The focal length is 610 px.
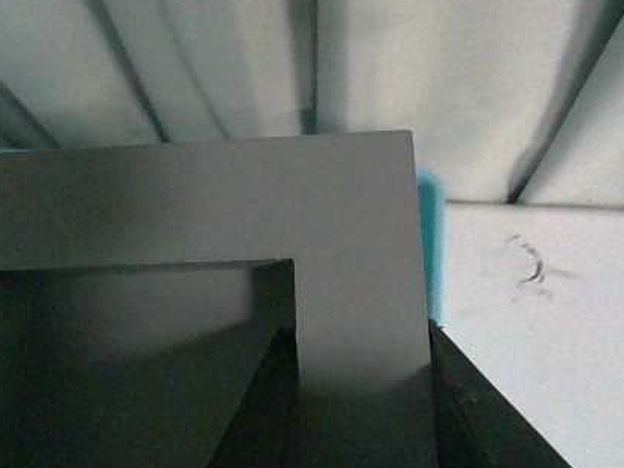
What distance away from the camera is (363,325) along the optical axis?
91 millimetres

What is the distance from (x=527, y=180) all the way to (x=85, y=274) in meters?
0.31

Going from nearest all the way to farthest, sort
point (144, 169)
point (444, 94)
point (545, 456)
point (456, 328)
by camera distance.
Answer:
1. point (545, 456)
2. point (144, 169)
3. point (444, 94)
4. point (456, 328)

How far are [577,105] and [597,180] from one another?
2.79 inches

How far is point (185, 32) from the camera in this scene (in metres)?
0.24

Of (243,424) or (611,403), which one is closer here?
(243,424)

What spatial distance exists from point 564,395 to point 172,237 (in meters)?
0.28

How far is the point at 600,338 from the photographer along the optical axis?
0.33 meters

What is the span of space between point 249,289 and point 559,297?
0.929 feet

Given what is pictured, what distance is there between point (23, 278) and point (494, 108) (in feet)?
0.79

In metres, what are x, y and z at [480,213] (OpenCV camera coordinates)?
(0.103, -0.013, 0.377)

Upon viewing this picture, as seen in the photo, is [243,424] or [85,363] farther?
[85,363]

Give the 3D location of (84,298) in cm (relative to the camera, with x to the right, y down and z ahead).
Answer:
(-4.1, 1.2, 10.9)

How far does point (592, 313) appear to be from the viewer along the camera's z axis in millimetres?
341

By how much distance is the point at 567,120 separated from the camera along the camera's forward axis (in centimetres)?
29.2

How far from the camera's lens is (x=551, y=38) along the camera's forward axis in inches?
9.65

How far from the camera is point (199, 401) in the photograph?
106mm

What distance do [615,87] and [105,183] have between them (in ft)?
0.76

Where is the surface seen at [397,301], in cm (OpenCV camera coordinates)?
(1.3, 1.0, 9.1)

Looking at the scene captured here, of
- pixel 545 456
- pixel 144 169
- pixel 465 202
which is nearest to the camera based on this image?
pixel 545 456

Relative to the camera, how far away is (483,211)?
0.38 metres

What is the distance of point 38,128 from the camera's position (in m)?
0.35

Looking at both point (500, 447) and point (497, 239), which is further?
point (497, 239)
